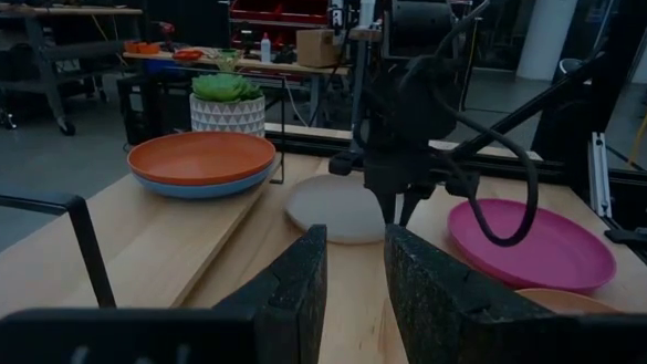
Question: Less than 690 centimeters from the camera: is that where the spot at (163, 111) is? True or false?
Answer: true

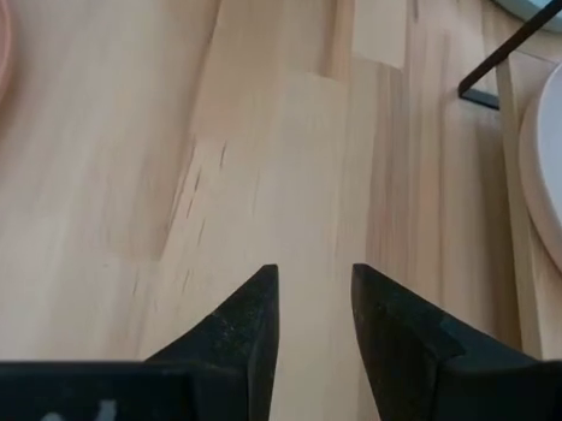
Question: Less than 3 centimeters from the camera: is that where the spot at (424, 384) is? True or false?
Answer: false

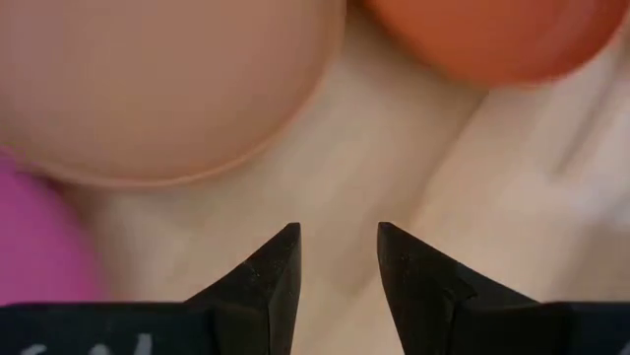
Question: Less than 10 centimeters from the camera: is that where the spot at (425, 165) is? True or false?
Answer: false

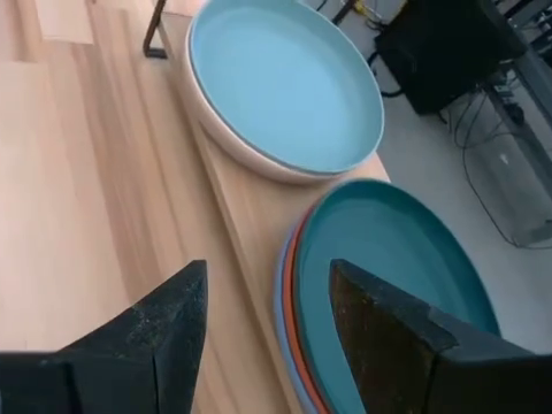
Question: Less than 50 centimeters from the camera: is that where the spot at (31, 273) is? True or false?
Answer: true

